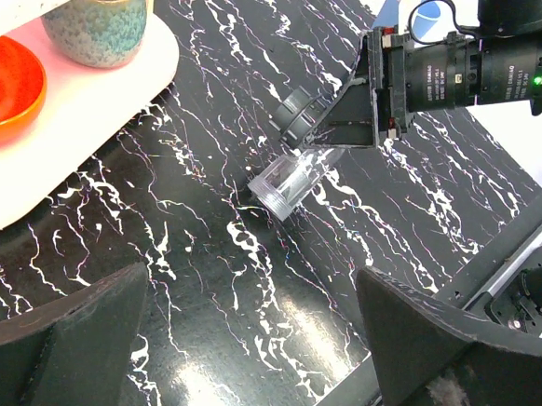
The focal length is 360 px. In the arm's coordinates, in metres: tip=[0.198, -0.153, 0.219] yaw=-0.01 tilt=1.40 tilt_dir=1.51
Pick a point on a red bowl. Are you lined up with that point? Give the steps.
Red bowl: at (0, 76)
Spot straight below the gripper: (178, 359)
Error right in the image ~ -0.194 m
Error up in the image ~ 0.217 m
Image right, in the arm's axes = (cos(yaw), sin(yaw)) = (cos(-0.01), sin(-0.01)) = (1.000, -0.010)
Image up, in the arm's axes = (-sin(yaw), cos(yaw)) = (0.010, 1.000)
Move = error right * image right + error up * image up = -0.194 * (1.000, -0.010) + 0.217 * (0.010, 1.000) = (-0.192, 0.219) m
Target = tip + move = (0.198, -0.153) + (-0.192, 0.219) = (0.006, 0.066) m
Distance to move = sqrt((-0.192)**2 + 0.219**2) = 0.291 m
Lined up (within 0.02 m)? 0.291 >= 0.02, so no
